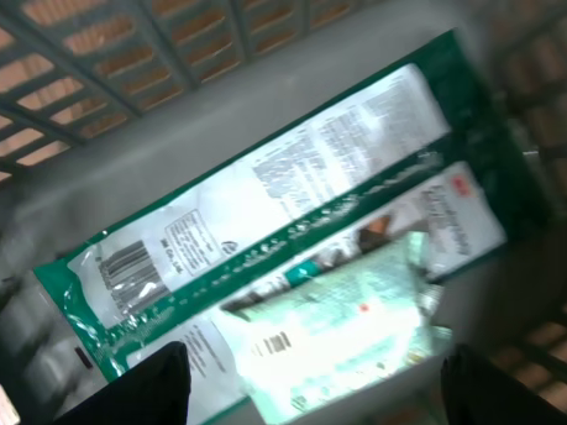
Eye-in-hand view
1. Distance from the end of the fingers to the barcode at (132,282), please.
180 millimetres
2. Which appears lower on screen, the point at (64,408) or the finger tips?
the point at (64,408)
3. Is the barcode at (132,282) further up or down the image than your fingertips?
up
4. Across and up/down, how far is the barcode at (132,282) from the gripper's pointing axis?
left by 108 millimetres, down by 65 millimetres
